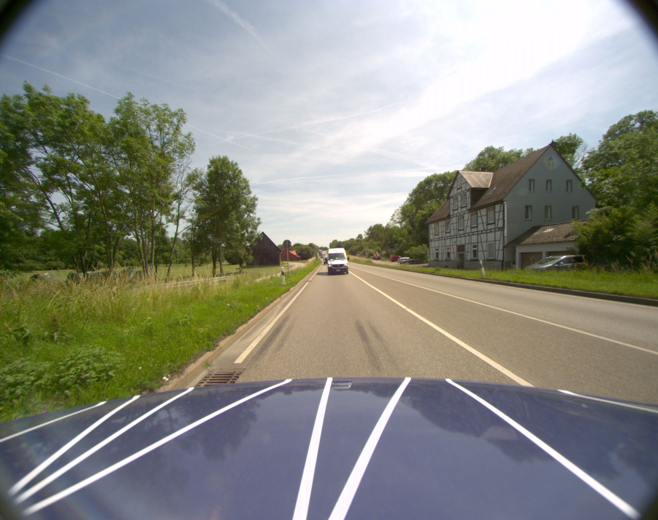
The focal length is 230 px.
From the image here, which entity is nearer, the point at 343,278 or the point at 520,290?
the point at 520,290

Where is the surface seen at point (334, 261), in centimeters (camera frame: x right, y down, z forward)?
(47, -14, 2301)

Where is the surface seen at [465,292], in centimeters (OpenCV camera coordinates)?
(590, 129, 1012)

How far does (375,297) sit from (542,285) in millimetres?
6926

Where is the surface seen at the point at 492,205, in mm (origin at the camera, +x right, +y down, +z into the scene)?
(19639, -6932, 28000)

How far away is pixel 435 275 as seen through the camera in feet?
59.0

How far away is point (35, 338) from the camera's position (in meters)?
3.82

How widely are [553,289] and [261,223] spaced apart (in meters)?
26.4

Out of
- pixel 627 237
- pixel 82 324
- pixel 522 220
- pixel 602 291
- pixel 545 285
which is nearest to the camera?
pixel 82 324

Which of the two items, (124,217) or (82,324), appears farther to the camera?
(124,217)

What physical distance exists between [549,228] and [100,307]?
33614mm

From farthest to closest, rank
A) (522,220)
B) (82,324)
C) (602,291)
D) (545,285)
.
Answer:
(522,220), (545,285), (602,291), (82,324)

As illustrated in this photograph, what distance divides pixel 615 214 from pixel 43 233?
39.2m

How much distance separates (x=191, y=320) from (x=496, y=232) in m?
32.1

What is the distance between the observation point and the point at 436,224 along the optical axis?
3968 centimetres

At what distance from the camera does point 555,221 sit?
1044 inches

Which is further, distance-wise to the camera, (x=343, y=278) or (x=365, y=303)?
(x=343, y=278)

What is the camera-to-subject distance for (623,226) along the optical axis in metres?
17.0

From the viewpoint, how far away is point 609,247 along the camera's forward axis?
55.2 ft

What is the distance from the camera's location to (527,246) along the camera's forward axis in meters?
23.8

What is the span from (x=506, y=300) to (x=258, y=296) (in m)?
8.96

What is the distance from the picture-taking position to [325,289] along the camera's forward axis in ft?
42.5

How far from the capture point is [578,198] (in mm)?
26859
